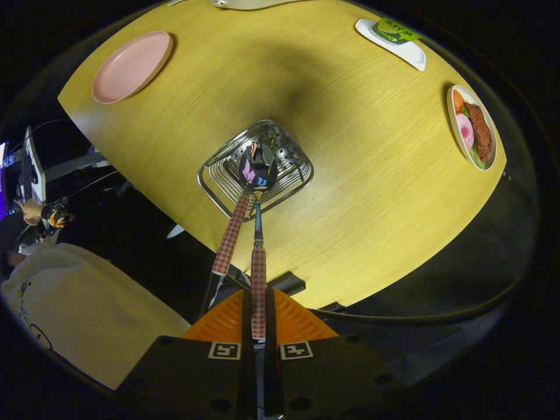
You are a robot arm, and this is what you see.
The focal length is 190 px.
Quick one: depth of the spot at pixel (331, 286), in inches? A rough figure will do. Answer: approximately 14 inches
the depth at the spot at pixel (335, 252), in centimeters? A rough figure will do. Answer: approximately 31 centimeters
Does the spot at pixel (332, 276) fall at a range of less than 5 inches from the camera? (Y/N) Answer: N
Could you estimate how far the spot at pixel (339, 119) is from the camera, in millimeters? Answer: approximately 218 millimeters
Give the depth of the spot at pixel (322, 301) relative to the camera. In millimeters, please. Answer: approximately 379 millimeters
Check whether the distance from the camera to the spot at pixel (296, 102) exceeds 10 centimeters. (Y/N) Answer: Y
